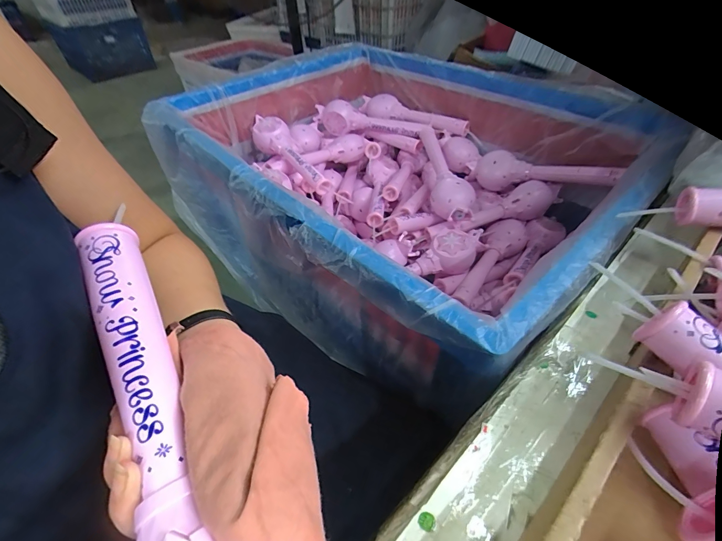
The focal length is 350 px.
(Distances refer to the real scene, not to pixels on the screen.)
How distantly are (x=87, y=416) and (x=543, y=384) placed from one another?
32.5 cm

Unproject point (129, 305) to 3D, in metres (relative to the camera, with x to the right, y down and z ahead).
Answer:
(-0.136, 0.020, 0.204)

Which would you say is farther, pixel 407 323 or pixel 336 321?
pixel 336 321

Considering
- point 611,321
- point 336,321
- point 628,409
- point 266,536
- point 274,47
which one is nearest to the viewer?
point 266,536

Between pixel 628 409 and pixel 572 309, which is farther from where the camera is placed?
pixel 572 309

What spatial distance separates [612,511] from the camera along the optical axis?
0.726 feet

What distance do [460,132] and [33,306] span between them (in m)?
0.835

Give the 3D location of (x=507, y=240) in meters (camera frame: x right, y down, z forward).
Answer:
(0.299, -0.061, 0.709)

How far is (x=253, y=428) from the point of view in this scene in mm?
174

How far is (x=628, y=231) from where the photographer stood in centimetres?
36.6

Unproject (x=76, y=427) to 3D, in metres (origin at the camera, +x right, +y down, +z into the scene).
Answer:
(-0.166, 0.092, 0.202)

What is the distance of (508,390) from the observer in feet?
0.926

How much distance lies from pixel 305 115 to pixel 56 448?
0.876 metres

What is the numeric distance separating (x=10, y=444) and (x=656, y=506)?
375 mm

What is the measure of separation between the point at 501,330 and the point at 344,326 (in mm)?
248

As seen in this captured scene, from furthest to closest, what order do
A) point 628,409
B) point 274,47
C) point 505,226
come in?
1. point 274,47
2. point 505,226
3. point 628,409

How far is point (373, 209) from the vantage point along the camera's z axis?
743 millimetres

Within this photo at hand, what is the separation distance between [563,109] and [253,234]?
653 millimetres

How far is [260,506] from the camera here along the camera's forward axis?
139 millimetres

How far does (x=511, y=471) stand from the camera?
24.2 centimetres

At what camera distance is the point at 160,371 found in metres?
0.189

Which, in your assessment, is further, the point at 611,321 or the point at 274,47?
the point at 274,47

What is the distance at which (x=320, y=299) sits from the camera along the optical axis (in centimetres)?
49.5
